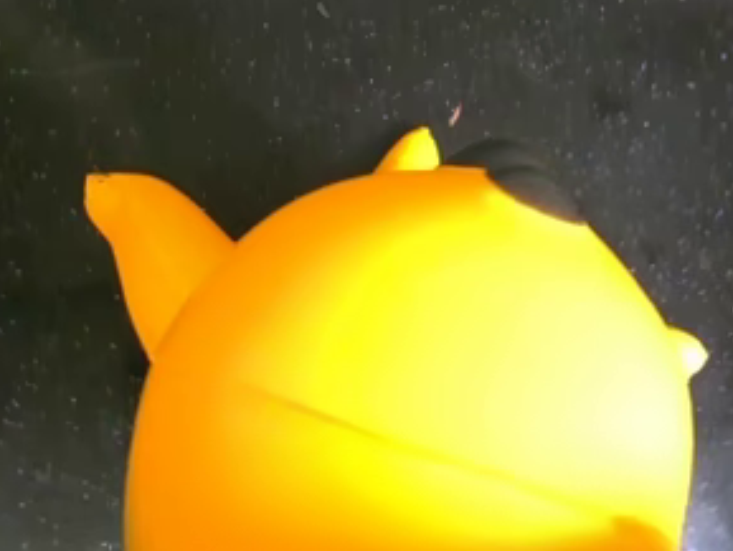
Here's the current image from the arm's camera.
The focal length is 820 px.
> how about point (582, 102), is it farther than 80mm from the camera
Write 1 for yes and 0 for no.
1
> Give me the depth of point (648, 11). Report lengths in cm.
Its depth is about 20.2cm.
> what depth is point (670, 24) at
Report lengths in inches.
The depth is 8.0in.
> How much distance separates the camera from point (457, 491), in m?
The depth is 0.064m.
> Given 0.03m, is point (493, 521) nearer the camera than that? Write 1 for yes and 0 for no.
0
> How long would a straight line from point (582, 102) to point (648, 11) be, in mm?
I get 28mm.
